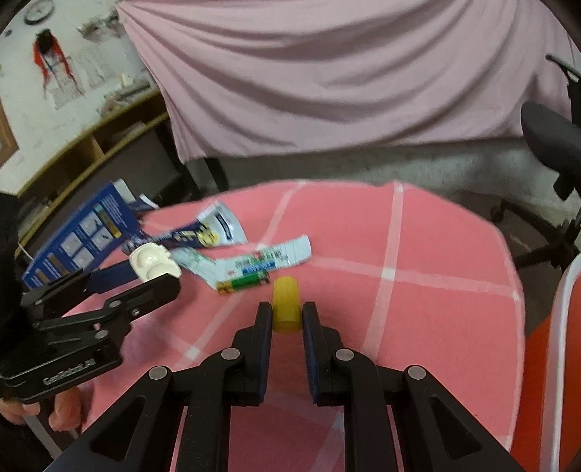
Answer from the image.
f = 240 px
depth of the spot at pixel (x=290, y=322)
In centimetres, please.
That's 10.8 cm.
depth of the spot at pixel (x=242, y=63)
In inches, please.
The camera is 28.5 in from the spot at pixel (x=242, y=63).
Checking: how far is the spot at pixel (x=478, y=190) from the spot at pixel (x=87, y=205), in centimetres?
Best guess: 124.0 cm.
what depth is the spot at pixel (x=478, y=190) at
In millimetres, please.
Around 792 mm.
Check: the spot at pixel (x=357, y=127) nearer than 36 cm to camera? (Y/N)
N
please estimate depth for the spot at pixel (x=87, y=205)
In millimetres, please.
214 mm, roughly.
